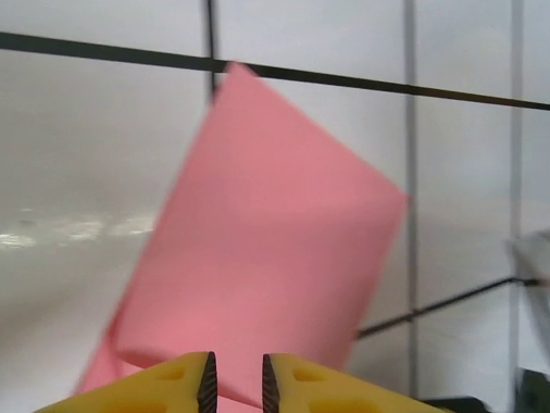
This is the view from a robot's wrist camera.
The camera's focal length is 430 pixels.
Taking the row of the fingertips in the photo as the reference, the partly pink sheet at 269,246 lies above it.
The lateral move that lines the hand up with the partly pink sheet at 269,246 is 1 cm to the right.
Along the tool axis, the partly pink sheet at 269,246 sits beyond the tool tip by 6 cm.
